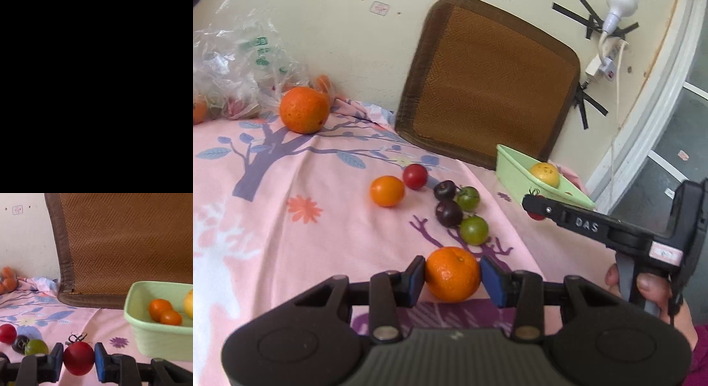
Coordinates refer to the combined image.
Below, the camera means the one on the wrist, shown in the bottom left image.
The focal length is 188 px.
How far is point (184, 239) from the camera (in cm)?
32.1
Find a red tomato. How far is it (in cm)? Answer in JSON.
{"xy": [79, 357], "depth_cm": 12.5}
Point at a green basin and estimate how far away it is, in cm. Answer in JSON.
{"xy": [182, 342], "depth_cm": 17.1}
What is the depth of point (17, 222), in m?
0.448
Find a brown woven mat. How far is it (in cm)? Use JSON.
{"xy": [135, 225], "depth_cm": 35.1}
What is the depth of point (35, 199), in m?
0.407
